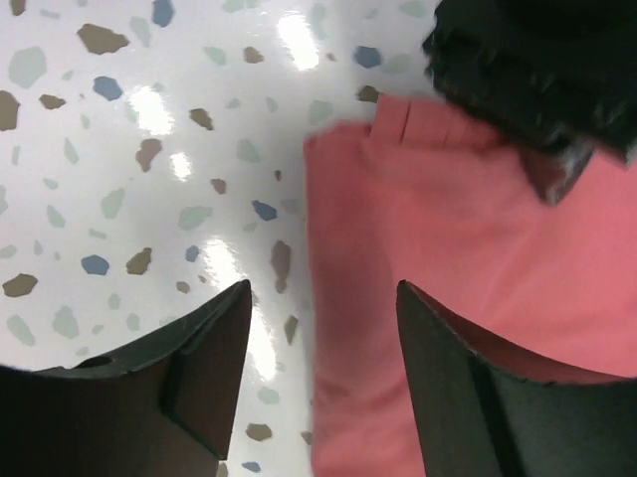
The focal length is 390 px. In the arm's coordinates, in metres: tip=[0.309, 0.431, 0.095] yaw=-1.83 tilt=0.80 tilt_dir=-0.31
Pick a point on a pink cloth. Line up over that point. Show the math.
Pink cloth: at (421, 198)
Going straight down, the gripper lands at: (318, 268)
Error right in the image ≈ 0.054 m
Error up in the image ≈ 0.038 m
Image right, in the arm's axes = (cos(yaw), sin(yaw)) = (cos(-1.83), sin(-1.83)) = (-0.256, -0.967)
Image up, in the arm's axes = (-sin(yaw), cos(yaw)) = (0.967, -0.256)
Move = error right × image right + error up × image up = 0.054 × (-0.256, -0.967) + 0.038 × (0.967, -0.256) = (0.023, -0.062) m
Goal = tip + move = (0.309, 0.431) + (0.023, -0.062) = (0.332, 0.369) m
Distance to move = √(0.023² + (-0.062)²) = 0.066 m
Lined up before moving (within 0.02 m)? 0.066 ≥ 0.02, so no
